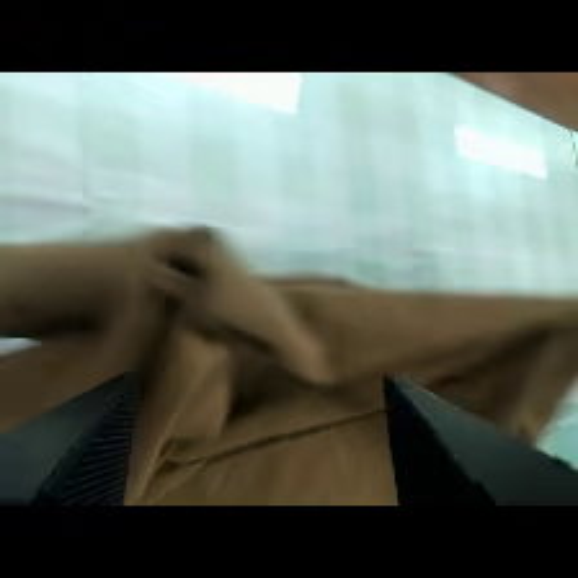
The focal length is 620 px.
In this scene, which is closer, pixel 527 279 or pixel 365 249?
pixel 365 249

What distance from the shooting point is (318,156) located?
49.7cm

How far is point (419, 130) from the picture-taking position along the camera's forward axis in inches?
23.84

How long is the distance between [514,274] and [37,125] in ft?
1.744

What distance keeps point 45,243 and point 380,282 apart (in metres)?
0.288

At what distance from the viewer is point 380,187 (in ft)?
1.795

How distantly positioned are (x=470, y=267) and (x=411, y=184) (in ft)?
0.369

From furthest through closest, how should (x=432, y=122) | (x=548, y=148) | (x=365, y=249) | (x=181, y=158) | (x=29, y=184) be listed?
(x=548, y=148) → (x=432, y=122) → (x=365, y=249) → (x=181, y=158) → (x=29, y=184)

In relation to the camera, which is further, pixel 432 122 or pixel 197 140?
pixel 432 122

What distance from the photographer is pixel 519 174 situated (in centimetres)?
73.9

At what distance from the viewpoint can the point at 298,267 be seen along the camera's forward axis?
1.514 feet

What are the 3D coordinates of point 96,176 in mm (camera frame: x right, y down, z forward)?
(-101, -72, 362)

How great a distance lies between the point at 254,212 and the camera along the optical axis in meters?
0.441

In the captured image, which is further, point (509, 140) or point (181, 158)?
point (509, 140)

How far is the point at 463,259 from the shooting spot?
0.619 meters

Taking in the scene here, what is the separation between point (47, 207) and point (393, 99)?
368 millimetres

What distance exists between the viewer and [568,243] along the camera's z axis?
2.623 feet

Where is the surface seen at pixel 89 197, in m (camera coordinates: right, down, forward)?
(-0.104, -0.059, 0.357)

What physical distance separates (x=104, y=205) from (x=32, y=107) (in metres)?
0.065

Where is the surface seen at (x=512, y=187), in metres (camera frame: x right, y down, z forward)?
(0.282, -0.130, 0.720)

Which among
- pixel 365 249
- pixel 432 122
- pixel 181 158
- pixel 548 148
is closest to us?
pixel 181 158

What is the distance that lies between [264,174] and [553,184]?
0.509 meters

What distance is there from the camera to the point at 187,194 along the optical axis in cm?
40.4
